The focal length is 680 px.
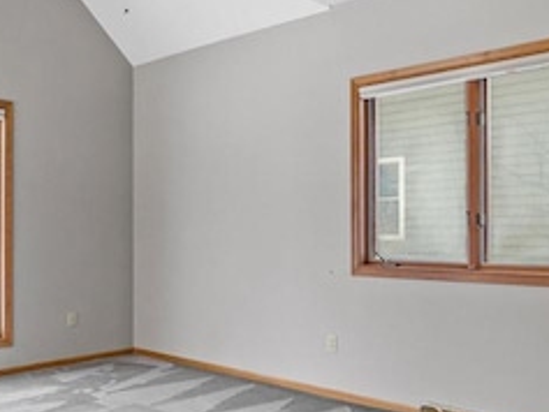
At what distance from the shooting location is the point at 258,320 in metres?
5.12

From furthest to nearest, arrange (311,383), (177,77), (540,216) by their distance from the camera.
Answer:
(177,77)
(311,383)
(540,216)

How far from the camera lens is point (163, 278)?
19.0 ft

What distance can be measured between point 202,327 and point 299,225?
128 centimetres

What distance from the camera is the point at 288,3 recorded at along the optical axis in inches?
190

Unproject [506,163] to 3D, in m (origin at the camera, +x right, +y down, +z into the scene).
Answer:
(1.29, -0.24, 4.14)

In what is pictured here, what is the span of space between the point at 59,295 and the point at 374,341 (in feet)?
8.46

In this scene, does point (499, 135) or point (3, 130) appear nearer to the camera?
point (499, 135)

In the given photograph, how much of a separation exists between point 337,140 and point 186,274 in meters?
1.78

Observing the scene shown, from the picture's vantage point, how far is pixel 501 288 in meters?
3.99

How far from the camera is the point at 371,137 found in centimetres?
464

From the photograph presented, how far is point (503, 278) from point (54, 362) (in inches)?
135

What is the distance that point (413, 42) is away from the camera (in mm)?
4339

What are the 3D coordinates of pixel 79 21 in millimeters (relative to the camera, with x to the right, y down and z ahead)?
(-1662, -1552, 5656)

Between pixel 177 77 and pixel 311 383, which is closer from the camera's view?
pixel 311 383

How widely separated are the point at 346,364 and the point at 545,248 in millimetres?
1437

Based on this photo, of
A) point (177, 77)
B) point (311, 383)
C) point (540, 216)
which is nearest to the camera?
point (540, 216)

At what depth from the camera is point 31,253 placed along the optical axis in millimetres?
5249

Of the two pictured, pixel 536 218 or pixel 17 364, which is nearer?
pixel 536 218

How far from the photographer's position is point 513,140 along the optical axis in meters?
4.11

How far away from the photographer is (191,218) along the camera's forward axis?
220 inches

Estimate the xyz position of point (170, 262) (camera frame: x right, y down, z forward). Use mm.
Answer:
(-911, 487, 5750)

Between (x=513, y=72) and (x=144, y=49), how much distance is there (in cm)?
309
